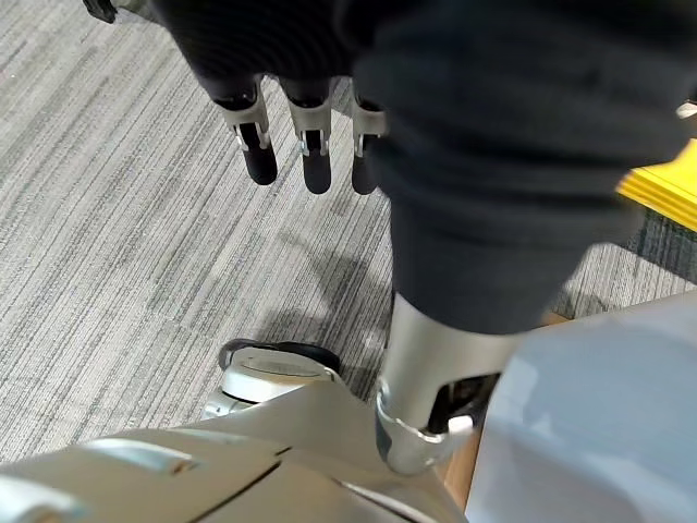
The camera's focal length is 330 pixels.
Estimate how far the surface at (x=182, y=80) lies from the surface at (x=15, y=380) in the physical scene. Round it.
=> 56 cm
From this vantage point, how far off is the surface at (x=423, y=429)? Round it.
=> 8 cm
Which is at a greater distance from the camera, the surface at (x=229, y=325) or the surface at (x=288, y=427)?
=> the surface at (x=229, y=325)
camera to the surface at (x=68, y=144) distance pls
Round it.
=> 56 cm
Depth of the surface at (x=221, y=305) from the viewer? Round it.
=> 53 cm
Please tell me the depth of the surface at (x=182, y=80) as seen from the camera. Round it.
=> 61 cm
